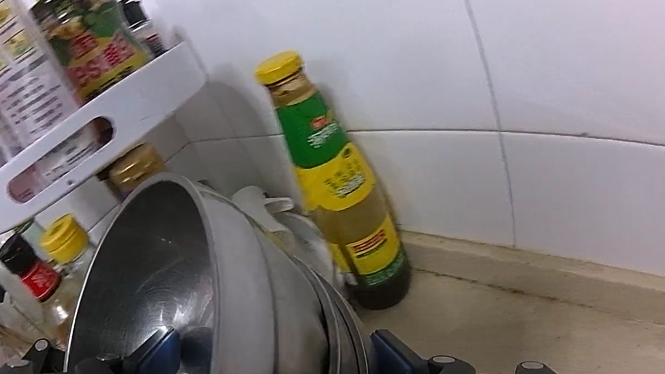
> Grasp planning: width of the green-and-yellow bottle at column 335, row 178? Answer in a sentence.
The estimated width of the green-and-yellow bottle at column 335, row 178 is 2.6 inches.
> Work out how far the table at column 544, row 327 is from the green-and-yellow bottle at column 335, row 178. Answer in a sentence.
Going straight from the table at column 544, row 327 to the green-and-yellow bottle at column 335, row 178 covers 9.2 inches.
> Seen from the camera, which is farther off, the white shelf at column 136, row 117 or the table at column 544, row 327? Answer in a sentence.
From the camera's viewpoint, the farther of the white shelf at column 136, row 117 and the table at column 544, row 327 is the table.
